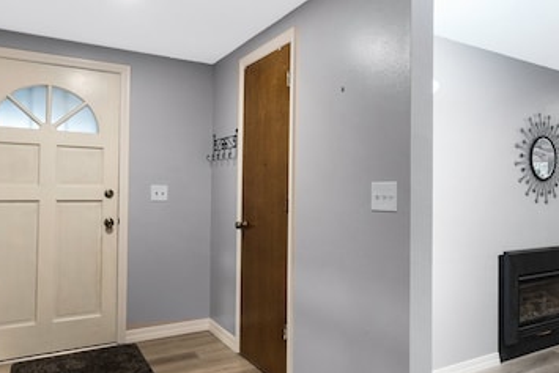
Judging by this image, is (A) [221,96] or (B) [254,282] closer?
(B) [254,282]

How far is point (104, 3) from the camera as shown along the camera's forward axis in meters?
2.82

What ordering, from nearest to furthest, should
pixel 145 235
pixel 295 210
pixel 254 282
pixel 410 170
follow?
1. pixel 410 170
2. pixel 295 210
3. pixel 254 282
4. pixel 145 235

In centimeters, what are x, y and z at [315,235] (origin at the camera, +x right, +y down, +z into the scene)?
(20, 26, 245)

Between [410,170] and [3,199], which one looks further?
[3,199]

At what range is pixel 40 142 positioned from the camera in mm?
3444

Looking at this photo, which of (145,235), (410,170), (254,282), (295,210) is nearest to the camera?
(410,170)

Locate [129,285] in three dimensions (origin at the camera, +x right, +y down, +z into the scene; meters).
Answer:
(-1.13, 0.77, 3.71)

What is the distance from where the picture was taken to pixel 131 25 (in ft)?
10.4

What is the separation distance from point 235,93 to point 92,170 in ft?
3.98

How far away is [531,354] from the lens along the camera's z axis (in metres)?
3.34

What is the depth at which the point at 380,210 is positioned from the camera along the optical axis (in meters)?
1.98

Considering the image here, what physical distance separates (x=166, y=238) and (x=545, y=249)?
3.05 metres

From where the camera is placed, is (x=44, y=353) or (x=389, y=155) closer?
(x=389, y=155)

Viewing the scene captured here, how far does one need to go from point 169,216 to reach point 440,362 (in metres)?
2.35

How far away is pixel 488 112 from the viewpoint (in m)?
3.20

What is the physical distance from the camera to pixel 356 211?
2.14 m

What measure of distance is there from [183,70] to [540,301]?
350cm

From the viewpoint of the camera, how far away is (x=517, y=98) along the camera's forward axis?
11.0 feet

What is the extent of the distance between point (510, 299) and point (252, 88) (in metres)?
2.44

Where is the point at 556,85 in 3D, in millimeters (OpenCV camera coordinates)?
(2324, -845, 3563)

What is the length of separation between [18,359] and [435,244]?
2954 millimetres

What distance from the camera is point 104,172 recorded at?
11.9 feet
